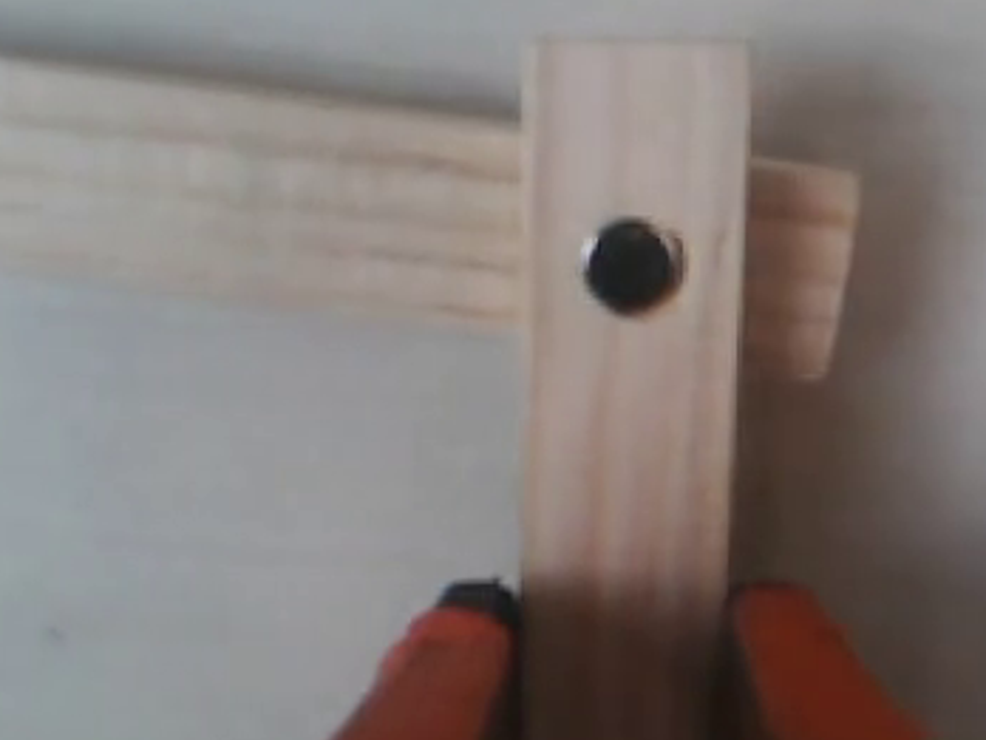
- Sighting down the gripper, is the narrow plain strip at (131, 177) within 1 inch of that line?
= nope
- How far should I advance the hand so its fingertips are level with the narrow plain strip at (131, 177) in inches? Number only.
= 0.7
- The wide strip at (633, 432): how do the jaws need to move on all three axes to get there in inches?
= right 0.0 / up 1.1 / back 0.2
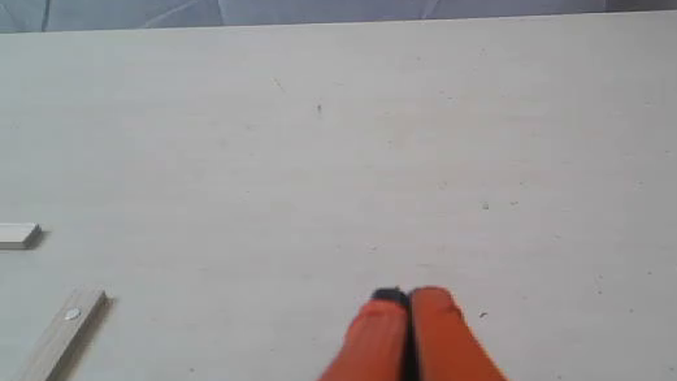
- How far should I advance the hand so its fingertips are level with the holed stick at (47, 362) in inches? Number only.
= 6.8
